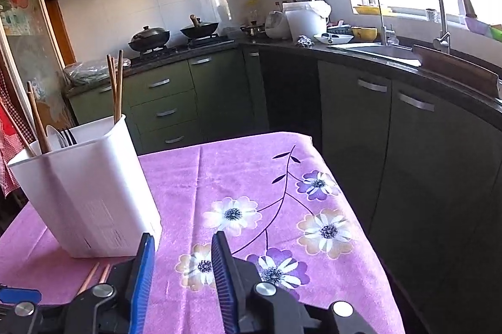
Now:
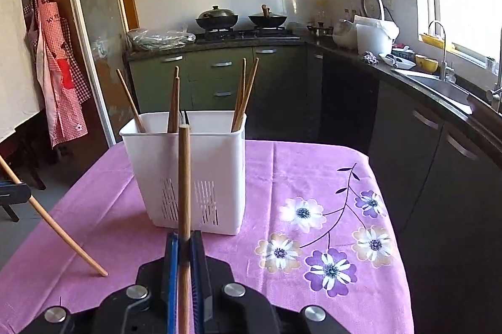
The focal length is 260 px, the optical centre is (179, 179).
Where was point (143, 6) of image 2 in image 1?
[77, 40]
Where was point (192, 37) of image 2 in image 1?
[128, 62]
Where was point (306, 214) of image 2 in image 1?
[236, 214]
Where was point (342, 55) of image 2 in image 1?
[276, 46]
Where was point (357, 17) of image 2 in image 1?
[285, 5]
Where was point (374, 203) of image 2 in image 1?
[321, 184]
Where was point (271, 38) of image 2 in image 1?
[205, 47]
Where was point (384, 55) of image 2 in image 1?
[319, 35]
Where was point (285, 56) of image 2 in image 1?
[222, 62]
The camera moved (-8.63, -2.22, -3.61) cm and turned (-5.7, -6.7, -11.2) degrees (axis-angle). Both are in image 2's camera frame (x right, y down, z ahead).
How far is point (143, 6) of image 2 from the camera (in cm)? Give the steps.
Same point in image 1: (77, 40)
Lens distortion: too large to triangulate
Depth ≈ 187.0 cm
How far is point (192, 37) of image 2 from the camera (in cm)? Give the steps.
Same point in image 1: (128, 62)
Lens distortion: too large to triangulate
Depth ≈ 171.1 cm
